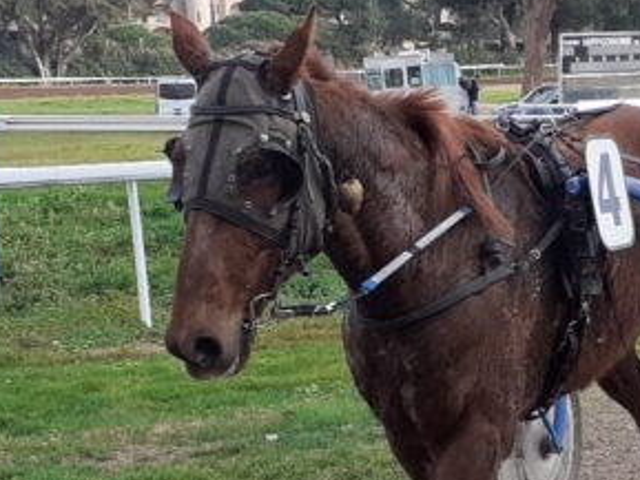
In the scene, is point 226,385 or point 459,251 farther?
point 226,385

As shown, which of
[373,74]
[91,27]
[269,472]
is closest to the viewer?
[269,472]

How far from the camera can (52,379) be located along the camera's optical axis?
28.7 ft

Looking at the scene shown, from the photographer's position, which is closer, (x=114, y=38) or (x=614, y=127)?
(x=614, y=127)

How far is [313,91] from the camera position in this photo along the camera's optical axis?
11.4 feet

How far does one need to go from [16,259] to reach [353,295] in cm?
838

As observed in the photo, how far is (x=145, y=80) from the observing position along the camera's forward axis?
51.8 metres

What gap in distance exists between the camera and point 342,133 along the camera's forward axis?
3.47 meters

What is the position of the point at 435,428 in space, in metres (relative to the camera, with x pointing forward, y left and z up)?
(3.55, -0.26, -0.42)

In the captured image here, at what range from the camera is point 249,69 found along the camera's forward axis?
10.8 ft

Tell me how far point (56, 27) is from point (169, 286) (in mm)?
53252

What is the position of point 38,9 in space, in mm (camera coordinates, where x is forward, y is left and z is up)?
(62518, 10503, 8701)

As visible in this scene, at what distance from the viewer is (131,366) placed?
9.06 meters

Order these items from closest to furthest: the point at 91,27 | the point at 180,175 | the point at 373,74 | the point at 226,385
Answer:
the point at 180,175
the point at 226,385
the point at 373,74
the point at 91,27

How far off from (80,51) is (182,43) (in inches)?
2449

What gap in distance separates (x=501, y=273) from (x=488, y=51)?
59.8 metres

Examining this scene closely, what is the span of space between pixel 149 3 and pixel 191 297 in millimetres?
74482

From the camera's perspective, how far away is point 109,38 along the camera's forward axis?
63.5m

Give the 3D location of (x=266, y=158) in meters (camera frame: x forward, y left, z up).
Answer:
(3.20, 0.10, 0.16)

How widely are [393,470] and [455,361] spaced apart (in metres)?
3.17

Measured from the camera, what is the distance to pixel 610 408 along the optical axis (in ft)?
25.9

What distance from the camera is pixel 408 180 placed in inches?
140
